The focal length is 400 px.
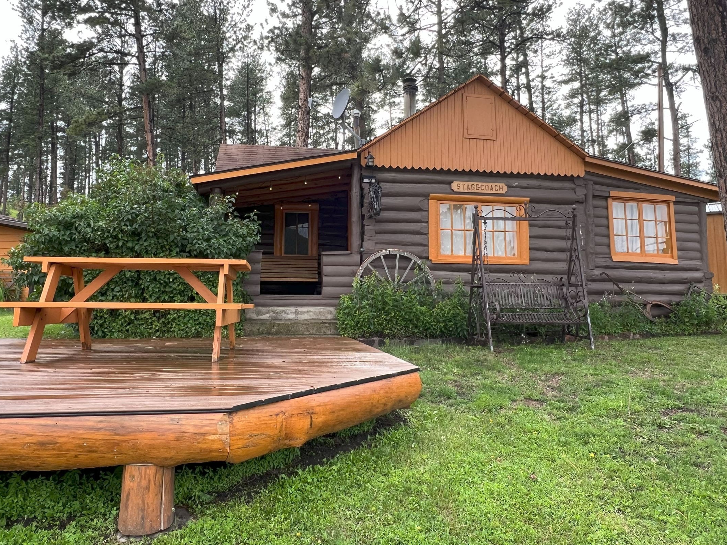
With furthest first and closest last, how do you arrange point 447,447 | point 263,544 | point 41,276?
point 41,276, point 447,447, point 263,544

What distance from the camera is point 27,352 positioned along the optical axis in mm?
2927

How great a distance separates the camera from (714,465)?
7.69 ft

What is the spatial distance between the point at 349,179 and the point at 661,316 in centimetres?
646

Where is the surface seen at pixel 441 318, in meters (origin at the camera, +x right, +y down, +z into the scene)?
(1.21, 0.72, 6.17)

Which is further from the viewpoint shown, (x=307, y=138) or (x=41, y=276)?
(x=307, y=138)

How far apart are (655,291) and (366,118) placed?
14.3 m

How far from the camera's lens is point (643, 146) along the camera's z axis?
21164 millimetres

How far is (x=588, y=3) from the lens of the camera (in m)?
16.1

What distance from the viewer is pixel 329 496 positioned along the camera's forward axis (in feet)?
6.74

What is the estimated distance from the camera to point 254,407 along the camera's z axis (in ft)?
6.17

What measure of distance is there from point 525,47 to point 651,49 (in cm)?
438

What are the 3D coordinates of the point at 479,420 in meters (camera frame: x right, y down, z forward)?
(0.87, 1.11, 3.00)

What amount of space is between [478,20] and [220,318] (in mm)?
12210

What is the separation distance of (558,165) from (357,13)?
7957 mm

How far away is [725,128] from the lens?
19.5 feet

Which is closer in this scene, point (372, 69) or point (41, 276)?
point (41, 276)

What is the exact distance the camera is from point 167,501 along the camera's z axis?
5.87 feet

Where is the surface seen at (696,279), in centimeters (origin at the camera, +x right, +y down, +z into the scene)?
(646, 14, 783)

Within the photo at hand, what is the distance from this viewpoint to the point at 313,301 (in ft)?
21.3

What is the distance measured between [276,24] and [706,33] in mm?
12311

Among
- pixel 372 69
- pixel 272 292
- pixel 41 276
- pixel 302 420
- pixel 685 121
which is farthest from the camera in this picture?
pixel 685 121

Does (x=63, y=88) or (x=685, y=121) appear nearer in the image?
(x=63, y=88)
